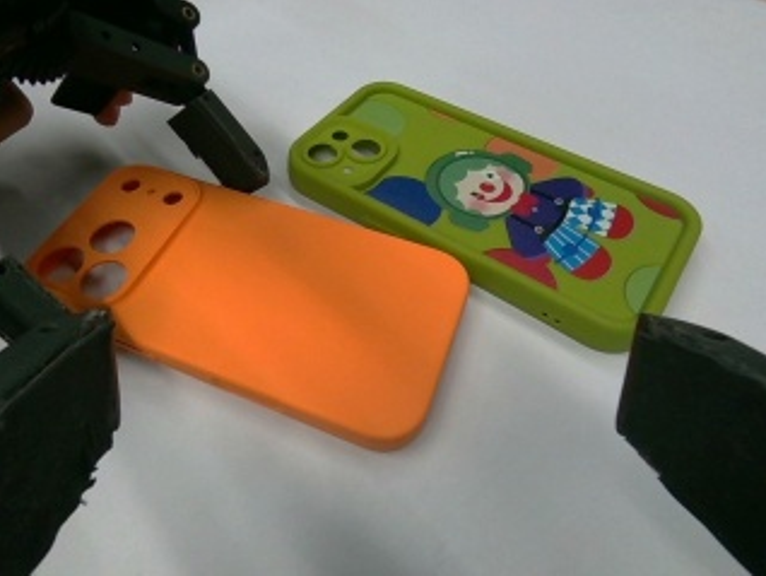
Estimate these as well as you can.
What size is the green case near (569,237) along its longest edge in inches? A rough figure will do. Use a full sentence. The longest measurement of the green case near (569,237) is around 6 in.
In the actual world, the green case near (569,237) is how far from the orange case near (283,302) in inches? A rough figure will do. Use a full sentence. The distance of the green case near (569,237) from the orange case near (283,302) is about 4 in.
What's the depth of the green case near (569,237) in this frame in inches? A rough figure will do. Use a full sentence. The range from the camera to the green case near (569,237) is 7 in.
